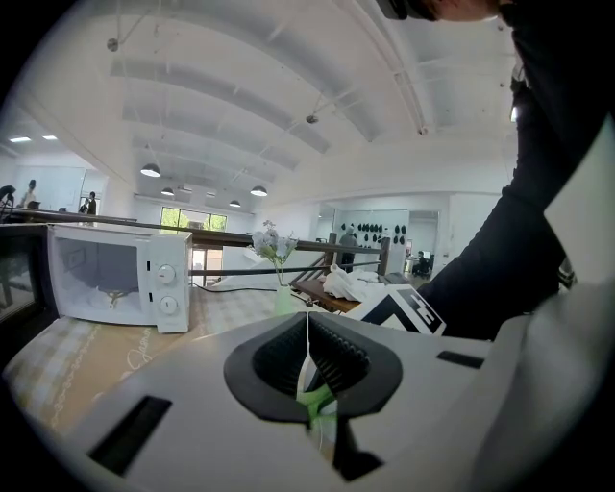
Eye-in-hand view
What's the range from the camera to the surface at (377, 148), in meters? 2.703 meters.
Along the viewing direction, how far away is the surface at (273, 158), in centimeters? 396.6 centimeters.
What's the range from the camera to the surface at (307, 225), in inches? 177.7 inches.
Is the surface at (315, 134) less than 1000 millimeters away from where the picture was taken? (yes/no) No.
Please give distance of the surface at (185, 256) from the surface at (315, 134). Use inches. 152.9 inches.
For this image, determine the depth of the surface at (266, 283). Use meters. 0.808 meters.
